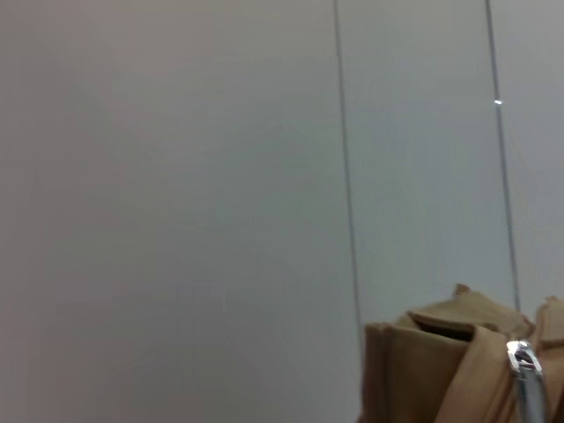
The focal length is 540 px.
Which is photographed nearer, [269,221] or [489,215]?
[269,221]

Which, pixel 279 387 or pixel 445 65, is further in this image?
pixel 445 65

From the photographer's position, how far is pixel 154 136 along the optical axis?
0.446 meters

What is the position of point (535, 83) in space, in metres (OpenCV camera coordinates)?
(0.393, -0.198, 0.822)

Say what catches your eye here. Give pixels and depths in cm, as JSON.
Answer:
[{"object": "pale panelled wall", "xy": [177, 176], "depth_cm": 45.8}]

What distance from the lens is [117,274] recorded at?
419 mm

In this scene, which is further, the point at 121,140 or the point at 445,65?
the point at 445,65

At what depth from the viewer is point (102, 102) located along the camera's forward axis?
0.420m

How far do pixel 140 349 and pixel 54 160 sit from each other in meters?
0.160

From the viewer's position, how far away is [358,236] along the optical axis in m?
0.614

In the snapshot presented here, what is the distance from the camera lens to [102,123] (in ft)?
1.374

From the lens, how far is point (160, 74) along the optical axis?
454 mm

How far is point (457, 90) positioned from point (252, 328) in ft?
1.571

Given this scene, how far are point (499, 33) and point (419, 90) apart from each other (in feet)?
0.694

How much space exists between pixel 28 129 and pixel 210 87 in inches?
6.42

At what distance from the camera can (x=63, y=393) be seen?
39.0 centimetres

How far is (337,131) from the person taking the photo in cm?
60.4

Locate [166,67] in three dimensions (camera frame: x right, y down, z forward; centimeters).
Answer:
(-9.3, -12.5, 45.8)
